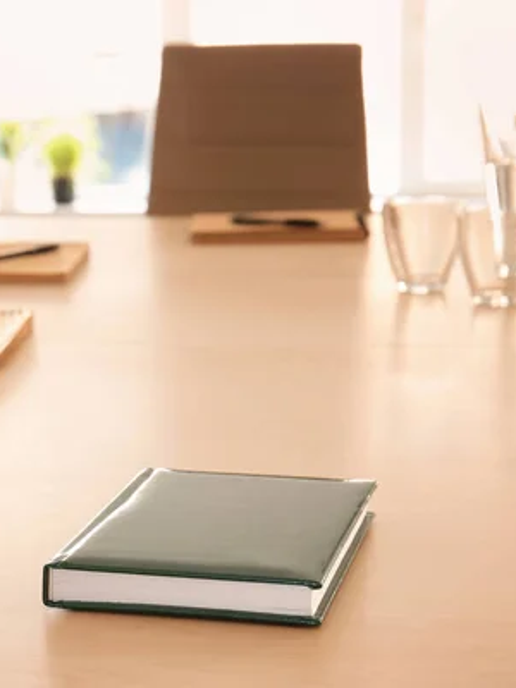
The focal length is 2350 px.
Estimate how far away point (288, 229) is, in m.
3.100
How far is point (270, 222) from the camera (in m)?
3.157
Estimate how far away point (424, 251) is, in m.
2.668
